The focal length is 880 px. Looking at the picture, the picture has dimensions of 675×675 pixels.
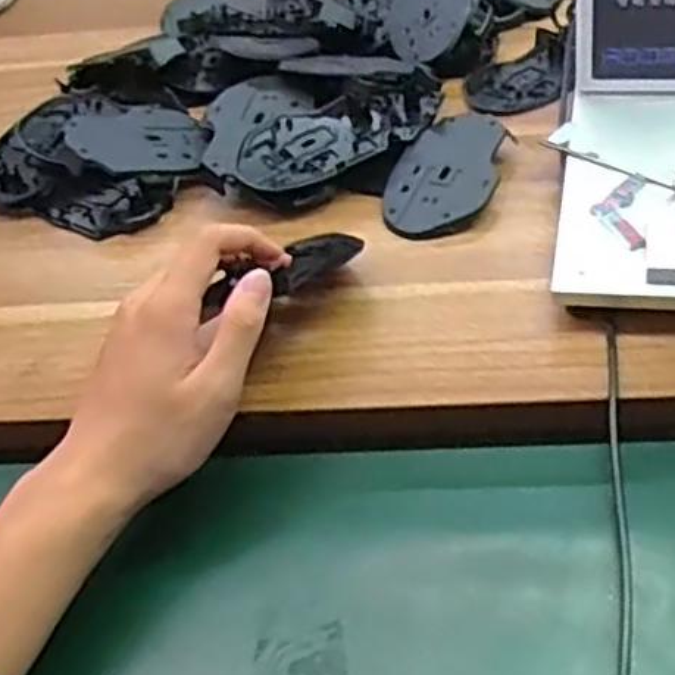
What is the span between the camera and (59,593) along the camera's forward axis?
1.330 ft

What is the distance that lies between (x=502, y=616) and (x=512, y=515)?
0.171 ft

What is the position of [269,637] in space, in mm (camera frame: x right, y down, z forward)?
(-29, 134, 412)

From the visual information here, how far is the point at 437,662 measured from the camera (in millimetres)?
386

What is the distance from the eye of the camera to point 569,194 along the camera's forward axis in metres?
0.513

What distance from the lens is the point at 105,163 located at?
607 millimetres

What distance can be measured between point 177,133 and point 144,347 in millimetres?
273

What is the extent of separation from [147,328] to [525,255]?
23.4 cm

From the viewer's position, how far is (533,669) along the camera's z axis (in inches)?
14.83

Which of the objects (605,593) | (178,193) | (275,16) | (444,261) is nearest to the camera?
(605,593)

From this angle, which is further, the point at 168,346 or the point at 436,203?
the point at 436,203

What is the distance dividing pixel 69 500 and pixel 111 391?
5.3cm

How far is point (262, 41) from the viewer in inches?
26.60

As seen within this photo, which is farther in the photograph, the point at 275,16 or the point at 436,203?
the point at 275,16

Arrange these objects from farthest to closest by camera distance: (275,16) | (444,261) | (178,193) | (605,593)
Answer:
(275,16) > (178,193) > (444,261) > (605,593)

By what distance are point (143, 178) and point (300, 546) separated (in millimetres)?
303

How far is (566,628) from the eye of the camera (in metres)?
0.383

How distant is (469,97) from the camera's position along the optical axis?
2.139ft

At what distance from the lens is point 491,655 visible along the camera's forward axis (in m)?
0.384

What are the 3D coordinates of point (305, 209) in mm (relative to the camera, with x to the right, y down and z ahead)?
(-21, -84, 580)

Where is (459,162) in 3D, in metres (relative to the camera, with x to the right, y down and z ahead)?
(0.081, -0.117, 0.576)

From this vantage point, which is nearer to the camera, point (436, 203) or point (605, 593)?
point (605, 593)

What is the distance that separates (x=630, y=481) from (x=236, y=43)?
453 millimetres
